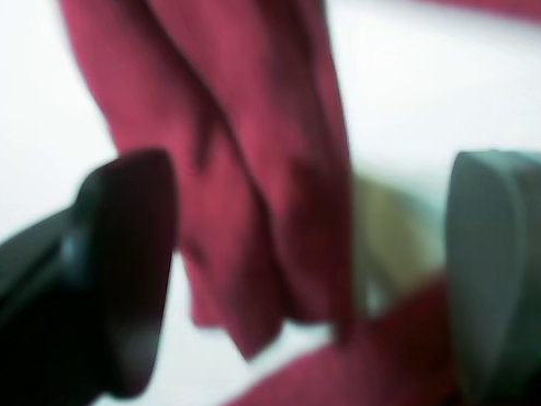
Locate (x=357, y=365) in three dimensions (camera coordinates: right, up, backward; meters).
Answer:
(0.022, -0.041, -0.147)

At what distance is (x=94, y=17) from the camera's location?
15.9cm

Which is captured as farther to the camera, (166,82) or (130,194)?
(166,82)

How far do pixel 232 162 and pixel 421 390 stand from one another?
0.070m

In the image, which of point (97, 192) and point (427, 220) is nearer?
point (97, 192)

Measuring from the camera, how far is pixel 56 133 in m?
0.193

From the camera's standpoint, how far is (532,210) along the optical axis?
76 millimetres

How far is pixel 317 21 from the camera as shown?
12.8 cm

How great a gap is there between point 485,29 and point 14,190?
17.6 centimetres

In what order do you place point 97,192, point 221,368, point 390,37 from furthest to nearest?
point 221,368 → point 390,37 → point 97,192

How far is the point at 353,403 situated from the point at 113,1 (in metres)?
0.118

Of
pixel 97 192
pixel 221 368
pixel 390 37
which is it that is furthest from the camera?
pixel 221 368

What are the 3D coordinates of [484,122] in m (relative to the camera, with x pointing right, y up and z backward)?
(0.042, 0.016, -0.115)

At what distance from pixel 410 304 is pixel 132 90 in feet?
0.285

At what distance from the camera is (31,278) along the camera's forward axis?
0.078m

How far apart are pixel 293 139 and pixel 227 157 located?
17 millimetres

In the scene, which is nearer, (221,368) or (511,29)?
(511,29)

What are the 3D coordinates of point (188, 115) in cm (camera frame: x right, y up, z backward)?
(-1.9, 2.0, -14.2)

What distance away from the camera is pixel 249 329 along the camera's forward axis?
6.13 inches

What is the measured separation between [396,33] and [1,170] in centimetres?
16.0

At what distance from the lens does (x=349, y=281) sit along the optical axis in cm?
14.5

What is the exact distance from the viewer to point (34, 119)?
0.646 ft

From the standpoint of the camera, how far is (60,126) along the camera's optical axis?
190mm
